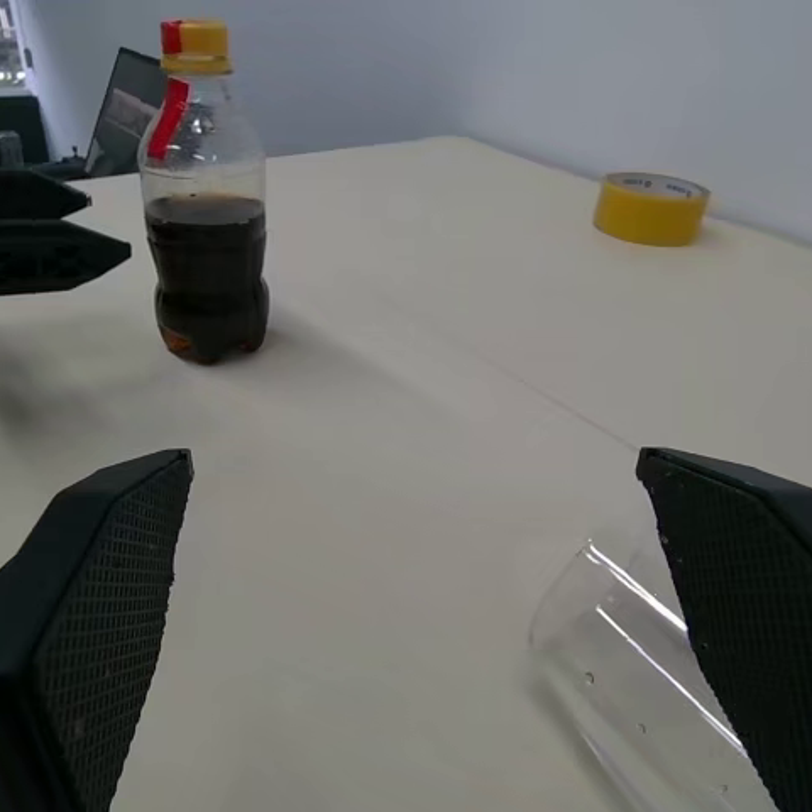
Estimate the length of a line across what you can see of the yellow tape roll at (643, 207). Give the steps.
Actual size ≈ 8.4 cm
Edge pixels: (599, 196), (701, 222)
Size in the image = √((701 - 599)² + (222 - 196)²) = 105 px
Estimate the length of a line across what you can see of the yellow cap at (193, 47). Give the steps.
Actual size ≈ 2.7 cm
Edge pixels: (163, 47), (227, 47)
Size in the image = 227 - 163 = 64 px
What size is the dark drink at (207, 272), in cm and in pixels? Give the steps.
Actual size ≈ 8.1 cm
Edge pixels: (204, 195), (211, 363)
Size in the image = √((211 - 204)² + (363 - 195)²) = 168 px
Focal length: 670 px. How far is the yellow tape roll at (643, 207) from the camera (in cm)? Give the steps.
Distance from the camera = focal length × actual size / size in the image = 670 × 8.4 / 105 = 53.6 cm
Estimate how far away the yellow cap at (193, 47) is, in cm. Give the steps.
Distance from the camera = focal length × actual size / size in the image = 670 × 2.7 / 64 = 28.3 cm
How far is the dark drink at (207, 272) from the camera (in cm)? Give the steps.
Distance from the camera = focal length × actual size / size in the image = 670 × 8.1 / 168 = 32.3 cm
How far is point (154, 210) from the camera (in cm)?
30.5
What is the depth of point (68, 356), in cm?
33.4
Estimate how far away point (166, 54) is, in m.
0.283
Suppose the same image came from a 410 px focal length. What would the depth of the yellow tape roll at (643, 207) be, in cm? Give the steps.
Distance from the camera = focal length × actual size / size in the image = 410 × 8.4 / 105 = 32.8 cm
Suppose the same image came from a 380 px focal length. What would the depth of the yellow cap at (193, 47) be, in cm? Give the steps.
Distance from the camera = focal length × actual size / size in the image = 380 × 2.7 / 64 = 16.0 cm
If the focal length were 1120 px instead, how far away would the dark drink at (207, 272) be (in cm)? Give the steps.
Distance from the camera = focal length × actual size / size in the image = 1120 × 8.1 / 168 = 54.0 cm
